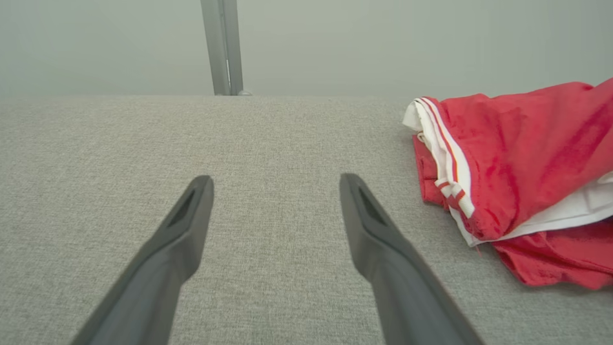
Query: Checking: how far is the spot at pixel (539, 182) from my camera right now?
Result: 21.4 cm
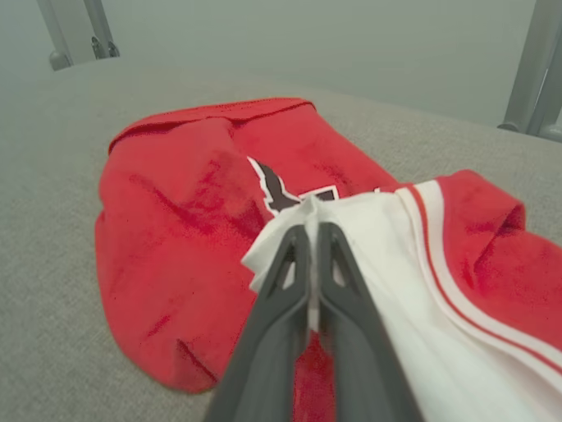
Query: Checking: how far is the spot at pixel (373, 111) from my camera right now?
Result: 33.6 cm
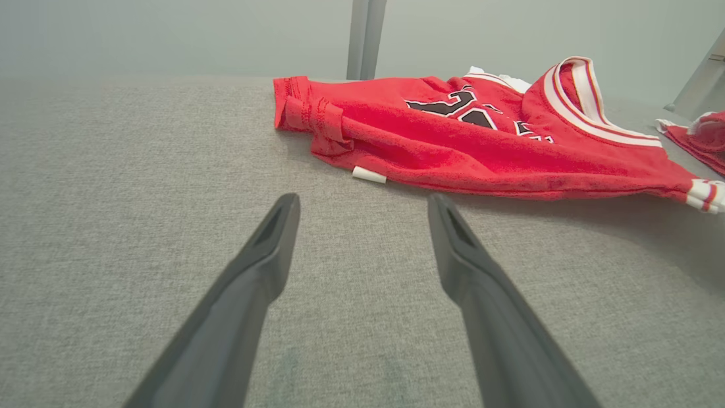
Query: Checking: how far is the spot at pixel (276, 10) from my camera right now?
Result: 57.9 cm
